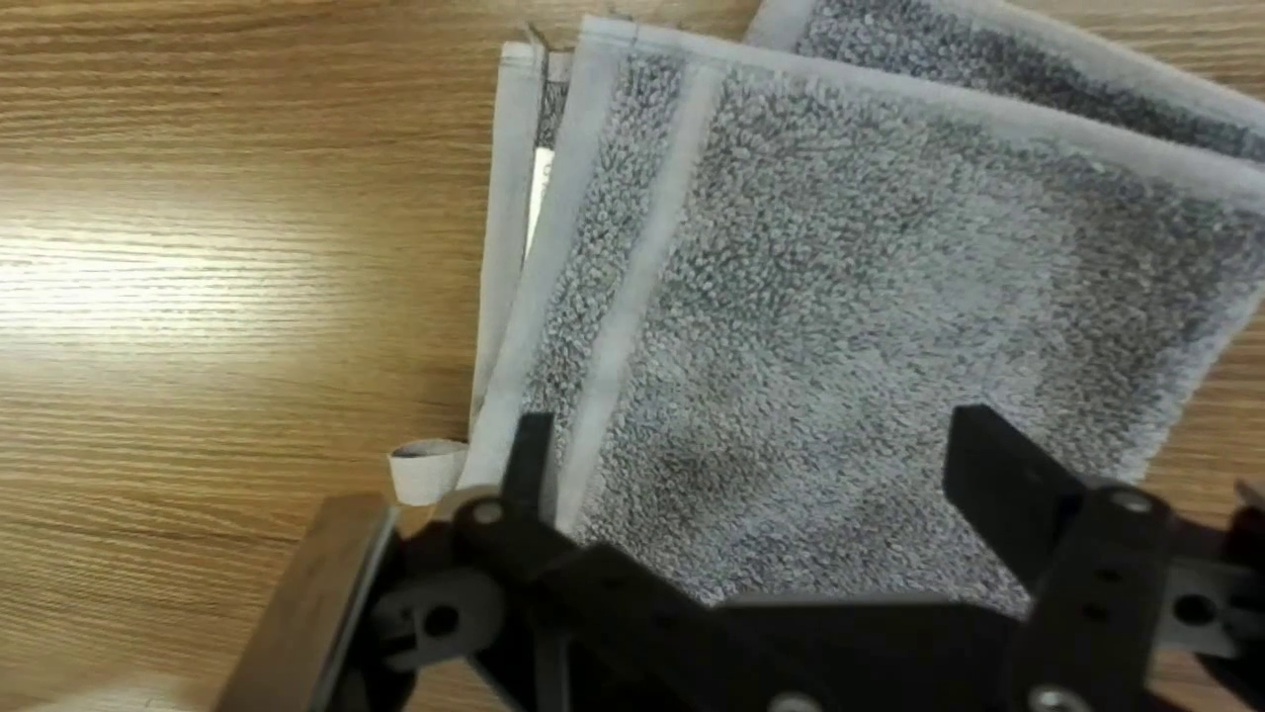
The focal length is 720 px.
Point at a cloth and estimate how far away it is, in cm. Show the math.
Position in the image: (858, 248)
Opposite edges: (528, 261), (1167, 432)
Apparent size = sqrt((1167 - 528)^2 + (432 - 261)^2) = 661 px
Physical size ≈ 18.5 cm
Distance from the camera = focal length * physical size / apparent size = 720 * 18.5 / 661 = 20.2 cm
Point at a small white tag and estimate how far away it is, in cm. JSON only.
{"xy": [542, 164], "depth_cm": 21.4}
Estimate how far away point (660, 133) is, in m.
0.202
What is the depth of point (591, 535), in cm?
23.5
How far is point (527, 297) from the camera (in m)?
0.218
